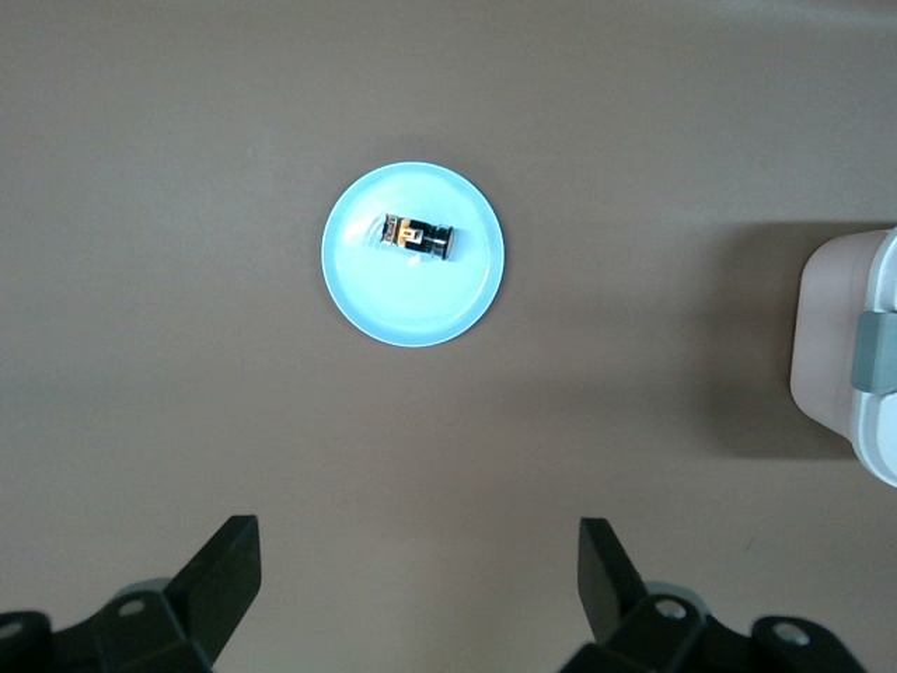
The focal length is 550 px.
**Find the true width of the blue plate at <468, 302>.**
18.5 cm

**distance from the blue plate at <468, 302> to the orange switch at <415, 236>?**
9.0 cm

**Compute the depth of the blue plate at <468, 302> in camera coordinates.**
56.8 cm

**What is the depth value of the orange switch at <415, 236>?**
52.8 cm

